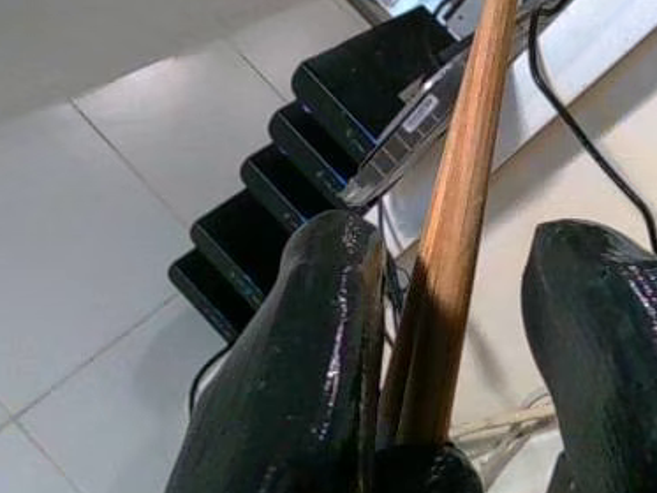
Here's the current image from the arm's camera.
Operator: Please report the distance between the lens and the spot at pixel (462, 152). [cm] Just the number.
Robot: 11.7
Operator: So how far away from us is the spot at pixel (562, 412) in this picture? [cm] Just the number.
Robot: 8.5
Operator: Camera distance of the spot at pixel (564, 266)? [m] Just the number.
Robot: 0.084
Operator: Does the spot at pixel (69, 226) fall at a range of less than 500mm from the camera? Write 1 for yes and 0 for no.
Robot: 0
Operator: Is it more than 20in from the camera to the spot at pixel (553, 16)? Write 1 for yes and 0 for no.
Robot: 0
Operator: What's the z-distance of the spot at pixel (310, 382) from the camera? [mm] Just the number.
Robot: 63
